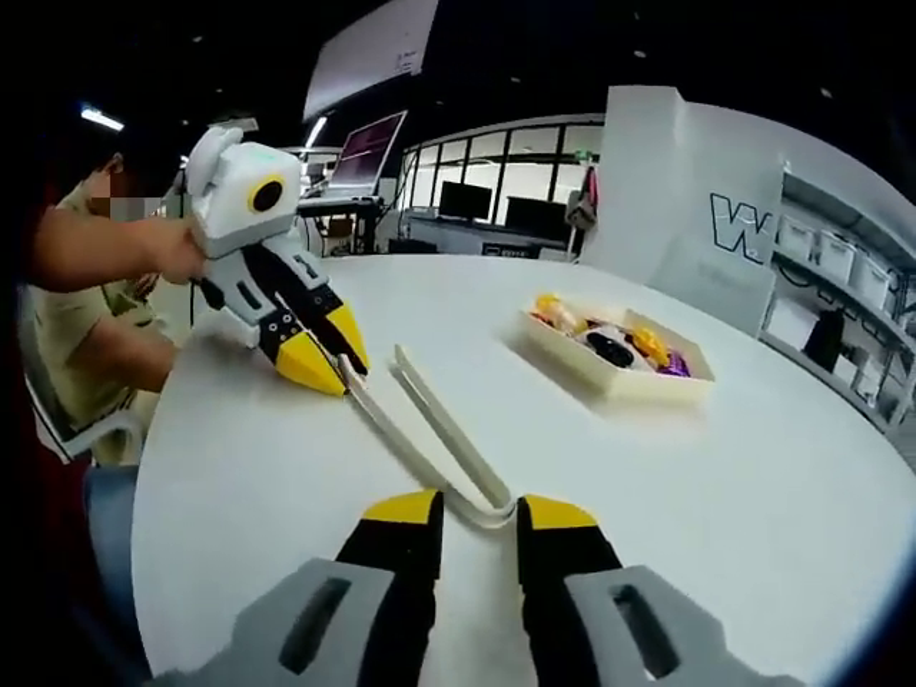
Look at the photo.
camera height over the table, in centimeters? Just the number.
11.4
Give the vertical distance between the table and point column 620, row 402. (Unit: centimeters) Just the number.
0.0
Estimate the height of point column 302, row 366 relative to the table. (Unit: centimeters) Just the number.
2.2
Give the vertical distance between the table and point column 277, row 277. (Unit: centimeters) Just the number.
6.6
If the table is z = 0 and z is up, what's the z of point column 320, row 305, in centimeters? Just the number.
4.9
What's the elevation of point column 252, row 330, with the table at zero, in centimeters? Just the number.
4.4
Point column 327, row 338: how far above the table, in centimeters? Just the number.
2.9
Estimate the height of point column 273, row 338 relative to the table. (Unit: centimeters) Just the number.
3.9
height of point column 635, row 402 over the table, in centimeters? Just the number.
0.0
